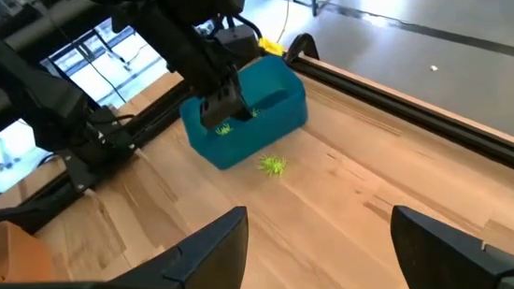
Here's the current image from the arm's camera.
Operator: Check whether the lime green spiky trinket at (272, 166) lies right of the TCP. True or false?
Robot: False.
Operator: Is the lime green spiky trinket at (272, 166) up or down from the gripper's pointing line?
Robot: Down.
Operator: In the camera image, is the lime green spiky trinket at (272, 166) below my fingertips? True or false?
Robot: False.
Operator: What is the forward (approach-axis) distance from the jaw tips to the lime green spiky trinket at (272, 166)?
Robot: Approximately 328 mm.
